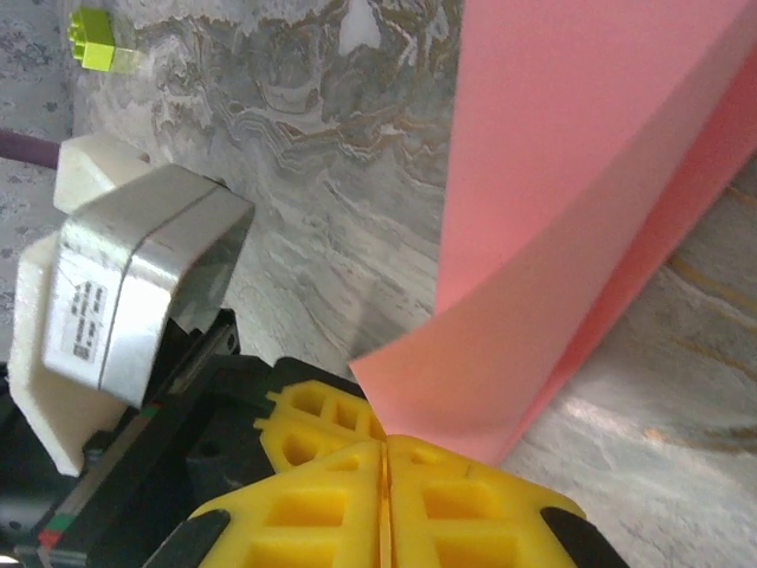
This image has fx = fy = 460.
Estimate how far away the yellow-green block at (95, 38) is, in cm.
33.7
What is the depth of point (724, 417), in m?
0.090
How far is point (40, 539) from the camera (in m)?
0.096
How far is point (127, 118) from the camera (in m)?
0.363
